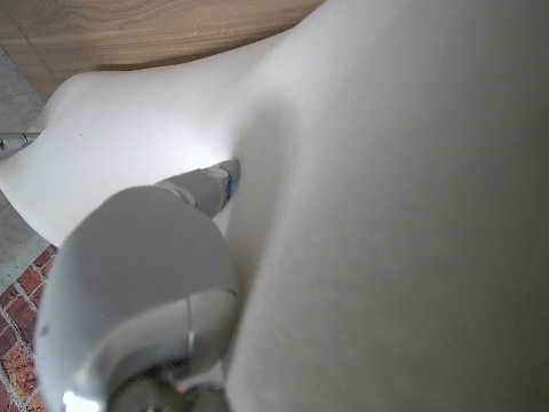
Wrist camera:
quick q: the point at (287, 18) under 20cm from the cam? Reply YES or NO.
NO

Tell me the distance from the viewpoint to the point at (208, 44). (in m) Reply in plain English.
The distance from the camera to the point at (208, 44) is 0.35m.

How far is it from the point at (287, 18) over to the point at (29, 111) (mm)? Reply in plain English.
The Euclidean distance from the point at (287, 18) to the point at (29, 111) measures 980mm.

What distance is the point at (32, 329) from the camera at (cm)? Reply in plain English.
The z-distance from the camera to the point at (32, 329) is 66cm.

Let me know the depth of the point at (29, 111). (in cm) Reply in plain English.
The point at (29, 111) is at a depth of 77cm.

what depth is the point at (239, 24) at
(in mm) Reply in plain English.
The point at (239, 24) has a depth from the camera of 314mm.

